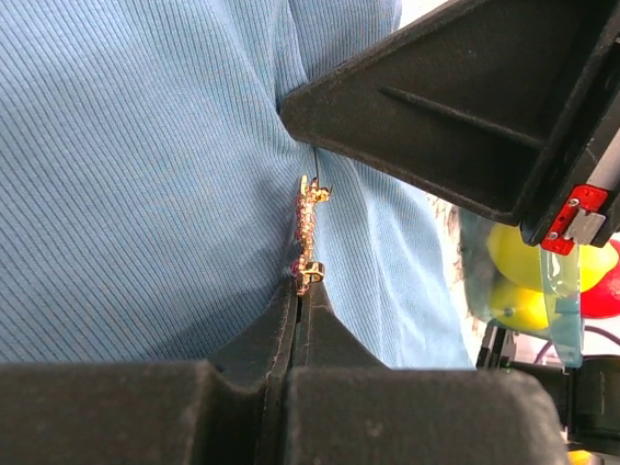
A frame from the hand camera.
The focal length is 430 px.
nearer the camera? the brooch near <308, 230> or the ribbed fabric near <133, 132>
the ribbed fabric
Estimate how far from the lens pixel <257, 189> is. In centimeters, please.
13.6 centimeters
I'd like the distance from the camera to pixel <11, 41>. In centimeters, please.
7.9 centimeters
